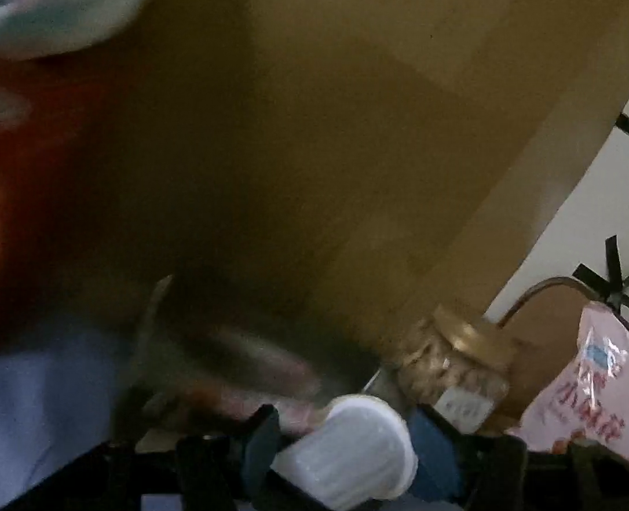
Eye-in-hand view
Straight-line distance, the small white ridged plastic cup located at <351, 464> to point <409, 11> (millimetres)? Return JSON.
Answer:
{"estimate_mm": 310}
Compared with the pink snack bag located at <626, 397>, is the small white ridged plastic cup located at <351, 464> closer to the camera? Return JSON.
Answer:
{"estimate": true}
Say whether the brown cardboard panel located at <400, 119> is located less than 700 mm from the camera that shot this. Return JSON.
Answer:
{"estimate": true}
